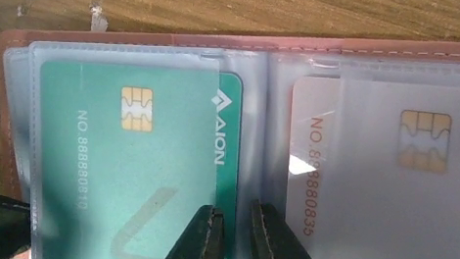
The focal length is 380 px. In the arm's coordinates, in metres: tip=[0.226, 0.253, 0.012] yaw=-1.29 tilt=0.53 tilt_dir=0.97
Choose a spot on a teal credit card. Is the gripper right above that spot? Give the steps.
Teal credit card: at (140, 149)
Where the gripper would land: (238, 226)
Gap right in the image ≈ -0.024 m
Gap up in the image ≈ 0.019 m
Image right, in the arm's axes = (cos(yaw), sin(yaw)) = (cos(-1.29), sin(-1.29)) = (0.277, -0.961)
Image up, in the arm's axes = (-sin(yaw), cos(yaw)) = (0.961, 0.277)
Move = gap right × image right + gap up × image up = -0.024 × (0.277, -0.961) + 0.019 × (0.961, 0.277) = (0.012, 0.028) m
Target = tip + move = (0.226, 0.253) + (0.012, 0.028) = (0.238, 0.281) m
Length of the move = √(0.012² + 0.028²) = 0.030 m
Lined up (within 0.02 m)? 0.030 ≥ 0.02, so no
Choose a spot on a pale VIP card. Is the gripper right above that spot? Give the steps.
Pale VIP card: at (429, 234)
Where the gripper would land: (238, 226)
Gap right in the image ≈ 0.041 m
Gap up in the image ≈ 0.007 m (as if seen from straight overhead; perspective puts the point's pixel below the landing spot)
Image right, in the arm's axes = (cos(yaw), sin(yaw)) = (cos(-1.29), sin(-1.29)) = (0.277, -0.961)
Image up, in the arm's axes = (-sin(yaw), cos(yaw)) = (0.961, 0.277)
Move = gap right × image right + gap up × image up = 0.041 × (0.277, -0.961) + 0.007 × (0.961, 0.277) = (0.018, -0.037) m
Target = tip + move = (0.226, 0.253) + (0.018, -0.037) = (0.244, 0.216) m
Length of the move = √(0.018² + (-0.037)²) = 0.041 m
Lined up (within 0.02 m)? 0.041 ≥ 0.02, so no
